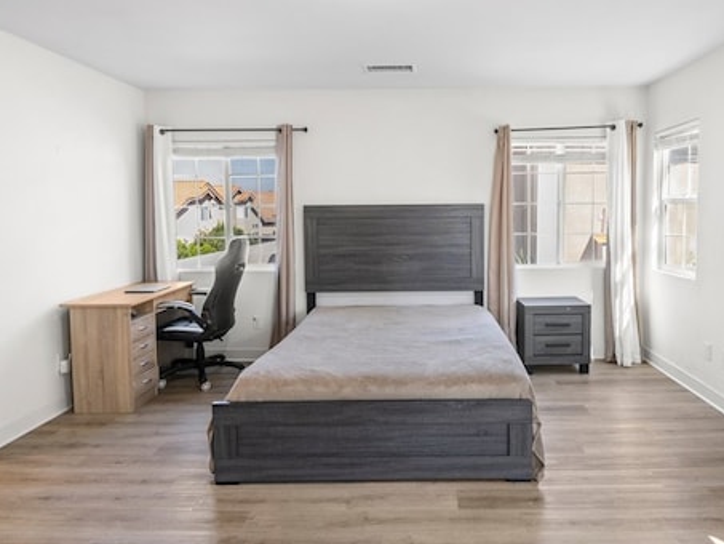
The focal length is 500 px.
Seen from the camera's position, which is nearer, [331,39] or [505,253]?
[331,39]

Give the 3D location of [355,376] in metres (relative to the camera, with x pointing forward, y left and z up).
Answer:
(2.62, 0.02, -0.54)

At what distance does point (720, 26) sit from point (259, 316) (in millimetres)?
4136

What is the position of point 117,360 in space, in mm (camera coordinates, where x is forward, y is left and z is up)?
(3705, 1663, -602)

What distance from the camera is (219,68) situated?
3.85 m

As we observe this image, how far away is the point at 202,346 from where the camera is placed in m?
4.32

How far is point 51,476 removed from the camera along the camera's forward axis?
2.90 metres

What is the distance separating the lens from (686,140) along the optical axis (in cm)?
362

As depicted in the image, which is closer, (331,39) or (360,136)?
(331,39)

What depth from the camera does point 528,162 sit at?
4352mm

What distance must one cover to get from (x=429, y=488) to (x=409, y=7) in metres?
2.49

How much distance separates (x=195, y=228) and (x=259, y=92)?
1400 millimetres

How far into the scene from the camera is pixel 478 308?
4.18 metres

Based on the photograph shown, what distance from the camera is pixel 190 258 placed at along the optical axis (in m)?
4.91

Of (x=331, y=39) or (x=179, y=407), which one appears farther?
(x=179, y=407)

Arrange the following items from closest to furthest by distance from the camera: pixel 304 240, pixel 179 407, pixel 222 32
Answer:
pixel 222 32 → pixel 179 407 → pixel 304 240

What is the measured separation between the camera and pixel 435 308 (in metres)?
4.21

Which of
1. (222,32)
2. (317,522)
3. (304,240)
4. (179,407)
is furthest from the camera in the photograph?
(304,240)

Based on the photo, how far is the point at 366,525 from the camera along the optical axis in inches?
88.0

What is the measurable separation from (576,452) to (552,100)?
3000mm

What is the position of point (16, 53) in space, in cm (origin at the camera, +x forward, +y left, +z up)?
(331, 213, 137)

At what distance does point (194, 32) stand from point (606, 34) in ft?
8.33

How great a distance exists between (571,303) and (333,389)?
251 cm
